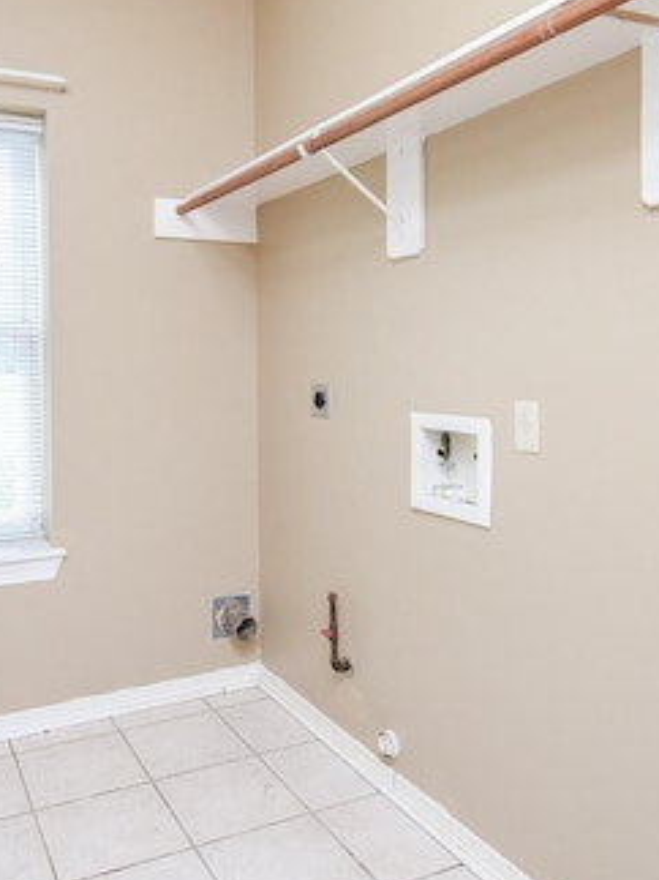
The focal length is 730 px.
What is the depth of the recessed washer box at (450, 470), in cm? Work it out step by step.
Edges: (450, 415), (451, 520)
Physical size ≈ 26.5 cm
Apparent size = √((451 − 450)² + (520 − 415)²) = 105 px
Distance from the camera = focal length × physical size / apparent size = 730 × 26.5 / 105 = 184.2 cm
